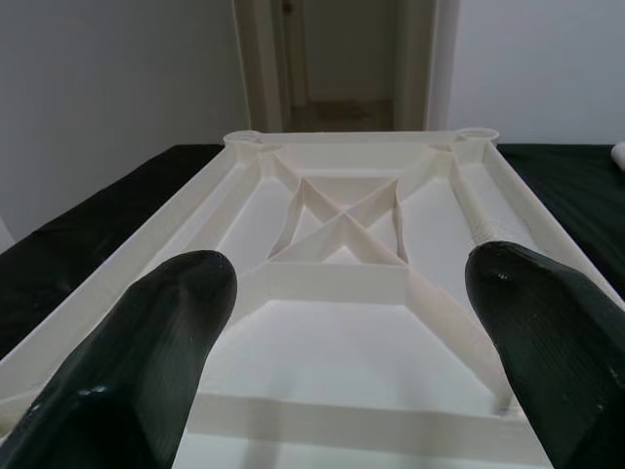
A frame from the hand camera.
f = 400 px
depth reading for the spot at [218, 204]: 337 mm
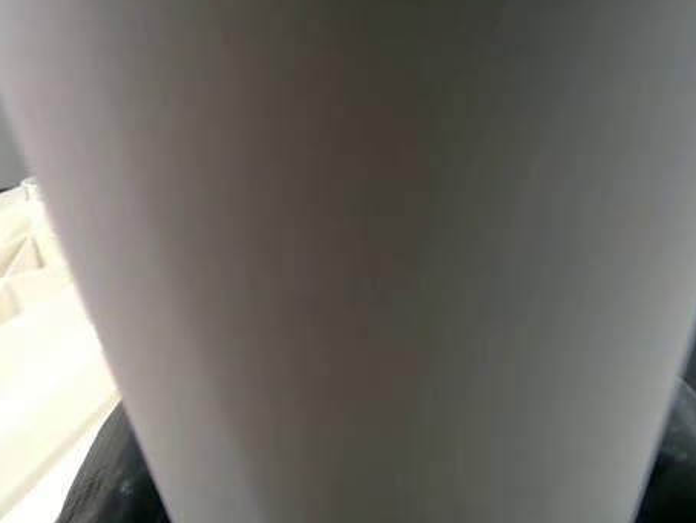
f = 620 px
depth reading for the spot at [100, 263]: 49 mm
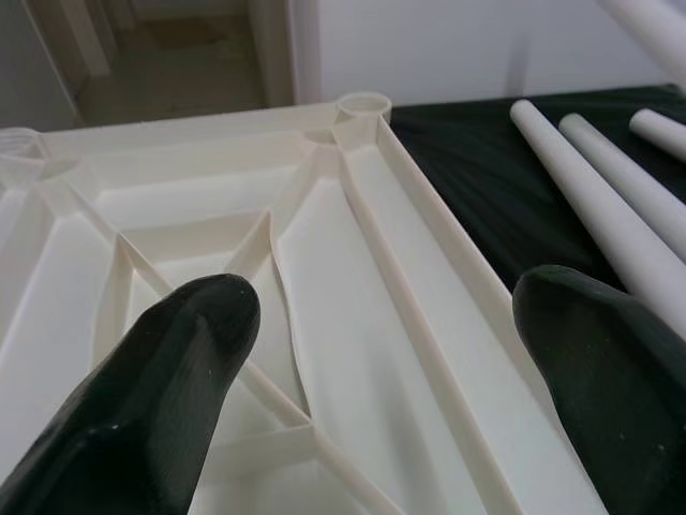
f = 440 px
depth reading for the spot at [281, 334]: 222 mm
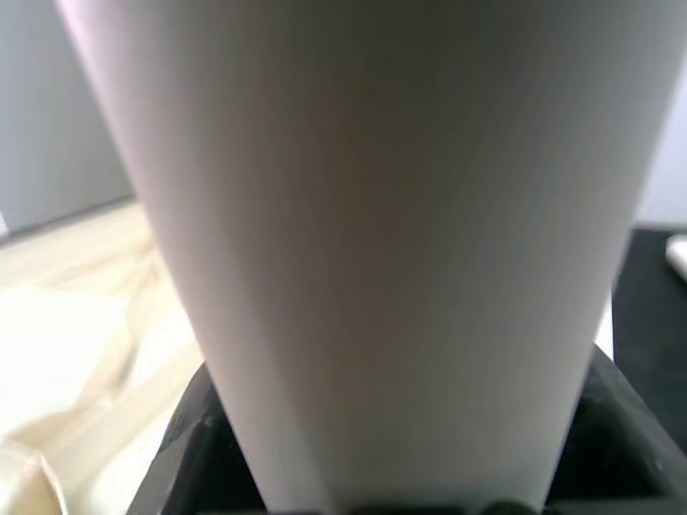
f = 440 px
depth reading for the spot at [181, 402]: 68 mm
